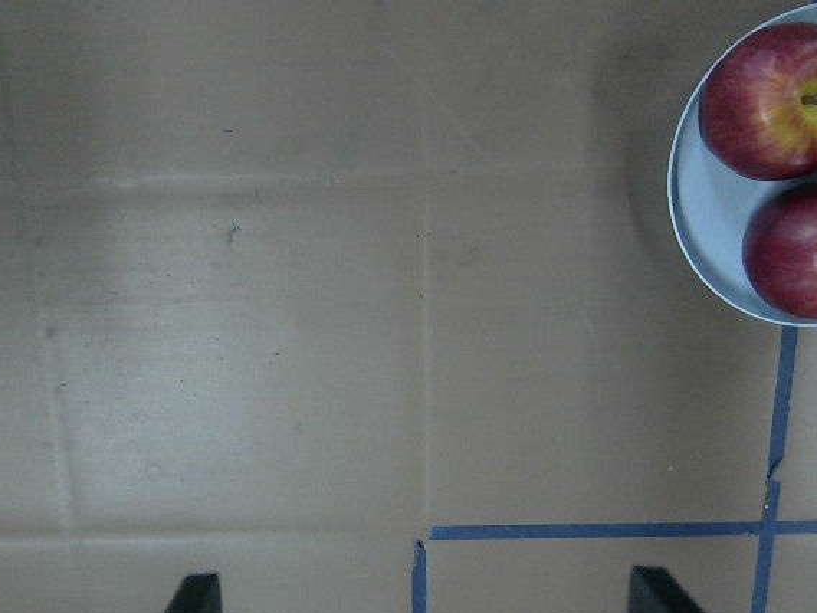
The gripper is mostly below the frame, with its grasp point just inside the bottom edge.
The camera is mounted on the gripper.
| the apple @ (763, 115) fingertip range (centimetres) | 30.6 |
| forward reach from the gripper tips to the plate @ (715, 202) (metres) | 0.255 |
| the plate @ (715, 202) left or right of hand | right |
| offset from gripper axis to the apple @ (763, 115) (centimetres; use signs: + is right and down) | (18.2, -15.5) |
